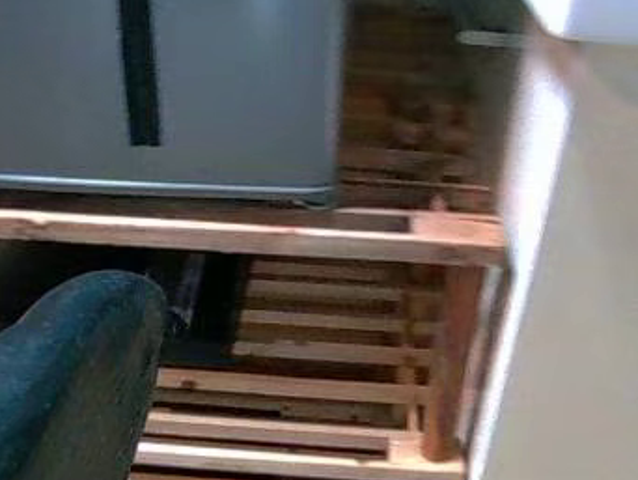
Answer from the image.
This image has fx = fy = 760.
how much behind point (94, 305) is point (532, 473)
Answer in centimetres.

39.8

Depth check: which is nearer the camera, point (239, 116) or point (27, 357)?

point (27, 357)

Let me know the depth of point (107, 456). Answer in centimetres.

8.3

Point (239, 116) to point (27, 357), how far in centimetres?

33.3

I'm checking: point (62, 47) further than 50 cm from the camera? Yes or no?

No

Range to point (618, 198) in centimetres?

35.5

